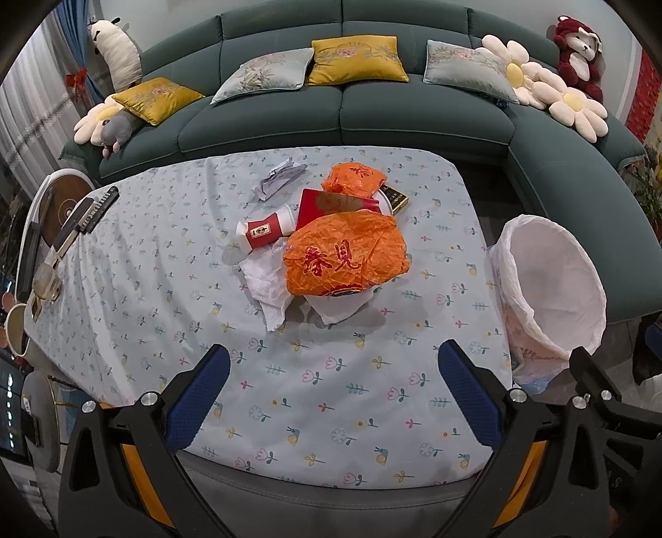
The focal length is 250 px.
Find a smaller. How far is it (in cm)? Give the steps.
Position in the image: (355, 180)
Edges: (328, 174), (383, 184)
Apparent size = √((383 − 328)² + (184 − 174)²) = 56 px
Actual size ≈ 8.1 cm
Distance = focal length × actual size ÷ apparent size = 250 × 8.1 ÷ 56 = 36.2 cm
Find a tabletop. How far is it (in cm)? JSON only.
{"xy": [136, 265], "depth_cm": 38.0}
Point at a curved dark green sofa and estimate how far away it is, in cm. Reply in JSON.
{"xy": [414, 120], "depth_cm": 76.1}
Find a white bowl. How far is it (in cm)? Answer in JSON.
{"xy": [344, 306], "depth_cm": 29.7}
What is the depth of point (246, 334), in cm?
30.0
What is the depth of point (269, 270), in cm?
32.6
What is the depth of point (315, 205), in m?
0.283
